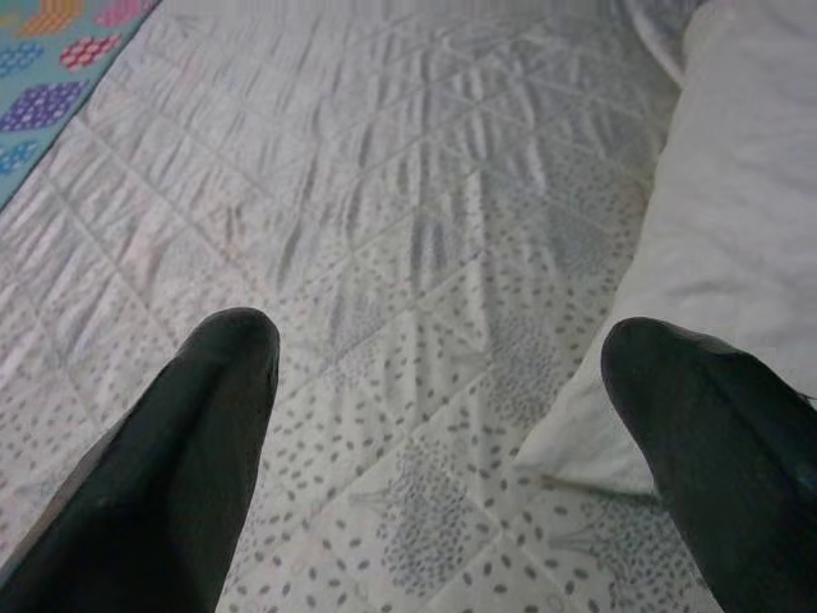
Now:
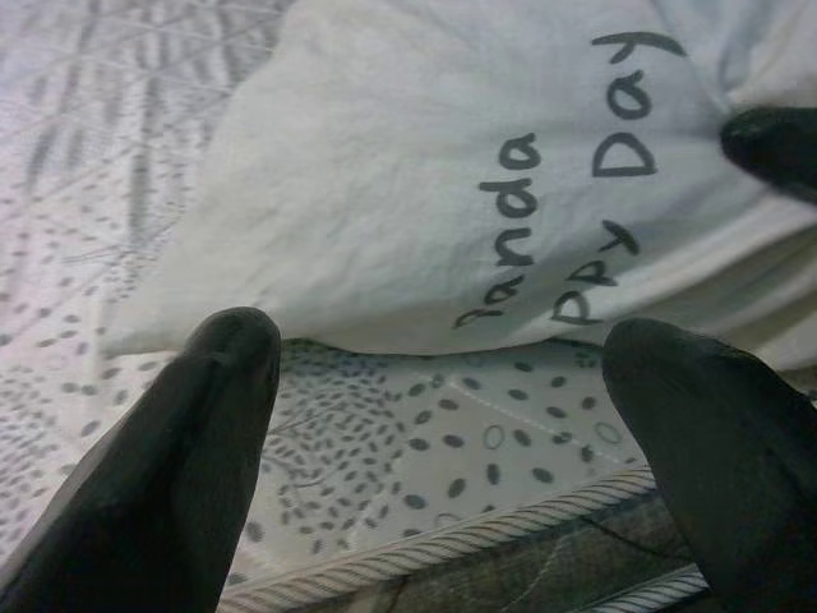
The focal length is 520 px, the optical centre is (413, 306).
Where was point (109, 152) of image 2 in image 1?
[462, 254]
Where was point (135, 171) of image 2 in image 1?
[486, 280]
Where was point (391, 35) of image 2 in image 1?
[752, 317]
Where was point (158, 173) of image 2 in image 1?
[502, 284]
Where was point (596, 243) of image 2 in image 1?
out of view
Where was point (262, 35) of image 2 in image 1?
[570, 126]
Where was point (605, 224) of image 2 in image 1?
out of view
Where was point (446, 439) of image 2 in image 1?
hidden
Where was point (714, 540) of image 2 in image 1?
on the gripper
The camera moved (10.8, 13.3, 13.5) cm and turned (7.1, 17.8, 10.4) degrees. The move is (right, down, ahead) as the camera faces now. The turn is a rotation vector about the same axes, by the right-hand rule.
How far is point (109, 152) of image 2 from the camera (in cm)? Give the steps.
Match in image 1: (462, 254)
Lens distortion: small
With the camera's turn undone = (462, 254) rotated by (-7.1, -17.8, -10.4) degrees = (295, 325)
Disparity in x = 295 − 109 = 186 px
Pixels from centre = 295 − 413 = -118 px
Depth = (focal length × move right − pixels from centre × move ahead) ÷ disparity = (520 × 10.8 − (-118) × 13.5) ÷ 186 = (5616 − (-1593)) ÷ 186 = 7209 ÷ 186 = 38.8 cm
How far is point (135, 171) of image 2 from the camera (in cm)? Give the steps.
Match in image 1: (486, 280)
Lens distortion: small
With the camera's turn undone = (486, 280) rotated by (-7.1, -17.8, -10.4) degrees = (324, 347)
Disparity in x = 324 − 135 = 189 px
Pixels from centre = 324 − 413 = -89 px
Depth = (focal length × move right − pixels from centre × move ahead) ÷ disparity = (520 × 10.8 − (-89) × 13.5) ÷ 189 = (5616 − (-1201.5)) ÷ 189 = 6817.5 ÷ 189 = 36.1 cm
